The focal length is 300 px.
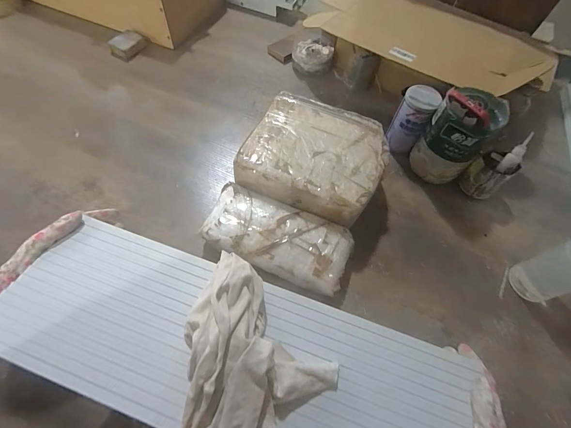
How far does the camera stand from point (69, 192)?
542 millimetres

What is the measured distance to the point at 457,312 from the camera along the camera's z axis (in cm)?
47.7

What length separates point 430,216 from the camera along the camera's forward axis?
562mm

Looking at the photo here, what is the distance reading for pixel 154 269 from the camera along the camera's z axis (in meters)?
0.393

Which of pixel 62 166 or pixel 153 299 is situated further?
pixel 62 166

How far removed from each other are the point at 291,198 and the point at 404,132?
27.8cm

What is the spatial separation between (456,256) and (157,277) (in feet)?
1.604

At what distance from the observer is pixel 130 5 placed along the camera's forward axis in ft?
2.310

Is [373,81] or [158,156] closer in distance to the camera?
[158,156]

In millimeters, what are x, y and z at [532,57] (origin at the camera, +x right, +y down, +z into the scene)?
(527, -334, 634)

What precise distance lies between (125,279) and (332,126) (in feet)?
1.307

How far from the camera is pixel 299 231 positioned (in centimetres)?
46.3

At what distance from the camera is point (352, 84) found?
0.706 metres

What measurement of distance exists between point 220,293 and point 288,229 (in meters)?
0.169

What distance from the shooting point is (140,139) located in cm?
61.1

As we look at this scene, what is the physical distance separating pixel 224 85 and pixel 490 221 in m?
0.641

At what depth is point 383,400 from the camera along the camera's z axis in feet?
1.102

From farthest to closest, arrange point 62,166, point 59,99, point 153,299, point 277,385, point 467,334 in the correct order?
1. point 59,99
2. point 62,166
3. point 467,334
4. point 153,299
5. point 277,385

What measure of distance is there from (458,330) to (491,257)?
0.515 ft

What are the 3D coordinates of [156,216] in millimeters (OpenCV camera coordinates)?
(-228, 4, 527)

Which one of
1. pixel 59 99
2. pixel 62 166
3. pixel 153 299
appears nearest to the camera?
pixel 153 299

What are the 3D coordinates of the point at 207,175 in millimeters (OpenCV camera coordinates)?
(-151, -74, 574)
